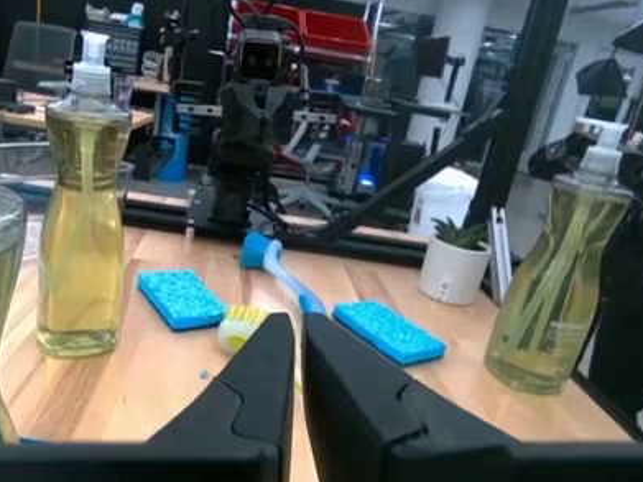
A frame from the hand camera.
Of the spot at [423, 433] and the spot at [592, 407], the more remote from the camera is the spot at [592, 407].
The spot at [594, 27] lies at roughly 5481 mm from the camera.
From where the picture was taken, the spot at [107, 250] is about 395 mm away.
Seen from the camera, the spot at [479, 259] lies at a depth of 683 mm.
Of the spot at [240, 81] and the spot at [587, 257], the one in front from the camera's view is the spot at [587, 257].
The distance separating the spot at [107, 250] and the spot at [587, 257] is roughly 408 mm.
